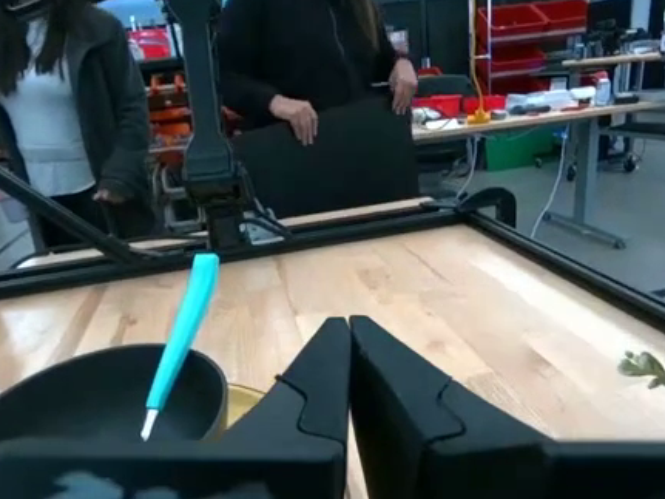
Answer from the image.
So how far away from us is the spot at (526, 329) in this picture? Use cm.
47.8 centimeters

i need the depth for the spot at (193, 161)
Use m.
0.676 meters

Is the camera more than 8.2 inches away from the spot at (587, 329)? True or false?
true

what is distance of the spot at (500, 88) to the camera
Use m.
3.821 meters

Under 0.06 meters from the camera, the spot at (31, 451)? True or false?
true

